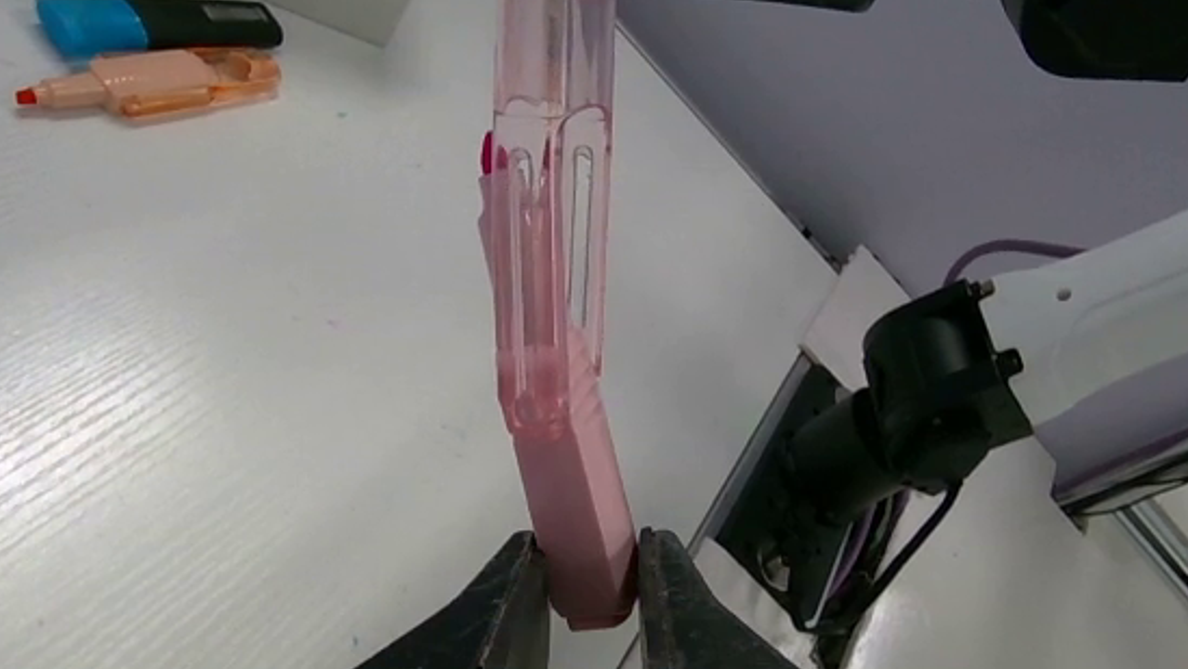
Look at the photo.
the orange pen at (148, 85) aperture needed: 28 millimeters
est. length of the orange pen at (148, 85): 113 millimeters
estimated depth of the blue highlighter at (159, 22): 361 millimeters
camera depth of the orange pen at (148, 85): 348 millimeters
